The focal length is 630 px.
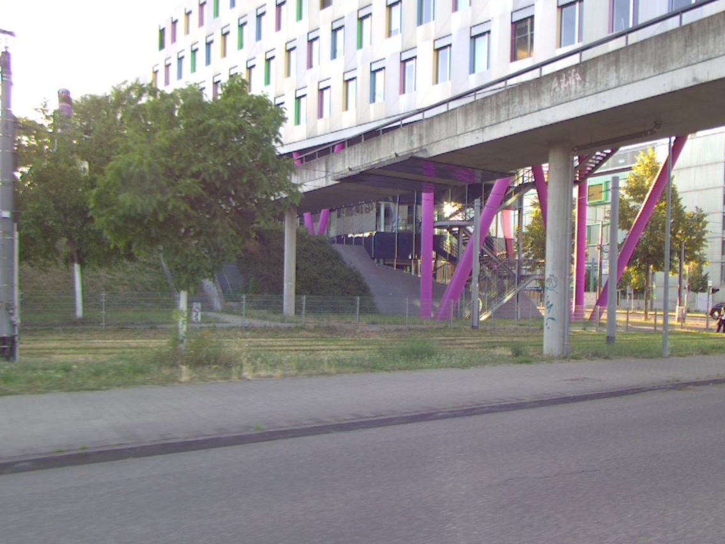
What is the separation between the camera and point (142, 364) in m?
11.4

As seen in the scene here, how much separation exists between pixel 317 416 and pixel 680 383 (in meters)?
8.80

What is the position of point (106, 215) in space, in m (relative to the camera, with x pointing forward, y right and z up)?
(11.54, -4.65, 0.99)

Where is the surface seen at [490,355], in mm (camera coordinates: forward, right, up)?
(15441, 3165, -1997)

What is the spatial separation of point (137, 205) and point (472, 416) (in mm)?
6665

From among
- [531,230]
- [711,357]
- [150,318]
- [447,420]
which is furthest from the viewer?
[531,230]

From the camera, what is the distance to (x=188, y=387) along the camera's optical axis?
940 centimetres

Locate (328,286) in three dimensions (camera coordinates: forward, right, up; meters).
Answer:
(39.33, -2.15, -0.90)

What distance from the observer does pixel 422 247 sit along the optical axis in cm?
3820

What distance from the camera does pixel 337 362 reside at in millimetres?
12897

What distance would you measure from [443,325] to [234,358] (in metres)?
17.8

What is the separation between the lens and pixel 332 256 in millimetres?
43240

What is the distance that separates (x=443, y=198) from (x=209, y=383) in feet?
126

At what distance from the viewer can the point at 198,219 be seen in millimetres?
11732

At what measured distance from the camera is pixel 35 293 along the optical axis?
99.5 feet

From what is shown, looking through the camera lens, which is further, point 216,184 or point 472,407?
point 216,184

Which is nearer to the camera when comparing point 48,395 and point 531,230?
point 48,395

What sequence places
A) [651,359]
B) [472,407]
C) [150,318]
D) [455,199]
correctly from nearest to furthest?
[472,407] < [651,359] < [150,318] < [455,199]

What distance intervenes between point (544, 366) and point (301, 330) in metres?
12.8

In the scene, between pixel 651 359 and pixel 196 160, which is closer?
pixel 196 160

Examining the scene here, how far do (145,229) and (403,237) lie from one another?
115 feet

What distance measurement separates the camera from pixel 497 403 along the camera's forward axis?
960 cm

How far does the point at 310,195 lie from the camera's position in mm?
30926
